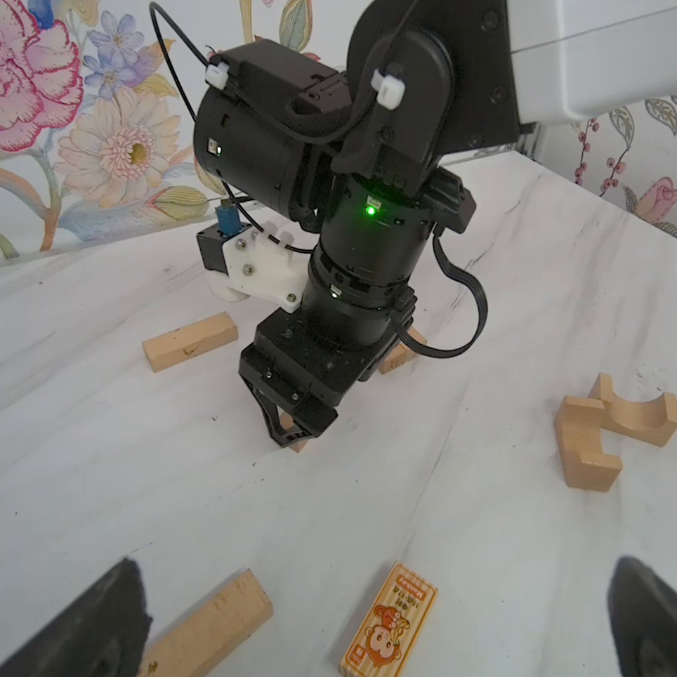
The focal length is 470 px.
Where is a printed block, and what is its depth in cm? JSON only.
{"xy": [388, 631], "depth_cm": 25.7}
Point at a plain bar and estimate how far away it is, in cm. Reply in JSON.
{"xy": [200, 645], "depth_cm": 24.7}
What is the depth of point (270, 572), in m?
0.289
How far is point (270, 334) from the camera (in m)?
0.283
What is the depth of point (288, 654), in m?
0.259
